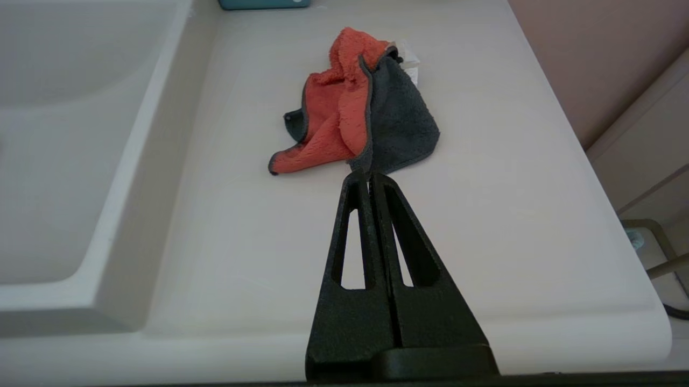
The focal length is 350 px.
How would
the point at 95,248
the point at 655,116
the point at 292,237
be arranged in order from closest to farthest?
the point at 95,248
the point at 292,237
the point at 655,116

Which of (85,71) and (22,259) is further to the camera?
(85,71)

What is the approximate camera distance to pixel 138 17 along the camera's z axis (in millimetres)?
376

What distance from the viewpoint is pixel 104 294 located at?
219 millimetres

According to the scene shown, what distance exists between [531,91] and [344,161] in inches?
8.39

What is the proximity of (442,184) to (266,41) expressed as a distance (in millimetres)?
272

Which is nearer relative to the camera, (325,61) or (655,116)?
(325,61)

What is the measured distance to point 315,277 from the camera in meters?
0.27

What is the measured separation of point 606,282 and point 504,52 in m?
0.26

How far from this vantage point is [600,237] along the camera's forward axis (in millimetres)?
276

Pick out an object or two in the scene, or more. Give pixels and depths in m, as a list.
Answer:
- towel (358, 121): 0.299 m
- counter (484, 225): 0.286 m

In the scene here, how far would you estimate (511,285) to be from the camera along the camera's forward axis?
0.26 meters

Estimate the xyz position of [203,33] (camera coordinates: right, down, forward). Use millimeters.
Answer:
(-158, -179, 380)

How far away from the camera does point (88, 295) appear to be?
0.695 ft

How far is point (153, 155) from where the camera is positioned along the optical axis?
0.918ft

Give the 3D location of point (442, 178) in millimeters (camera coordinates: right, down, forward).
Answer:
(86, -15, 311)

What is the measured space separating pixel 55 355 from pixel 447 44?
45.8cm

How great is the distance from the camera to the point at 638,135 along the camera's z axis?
0.62 m
